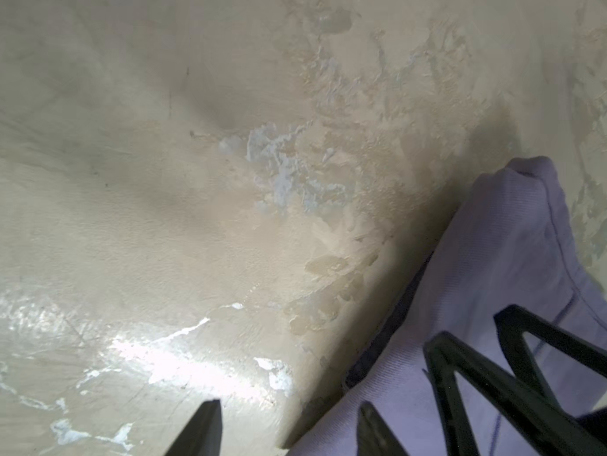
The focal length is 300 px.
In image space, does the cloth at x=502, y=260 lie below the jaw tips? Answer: Nope
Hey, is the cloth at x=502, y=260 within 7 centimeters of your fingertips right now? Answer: Nope
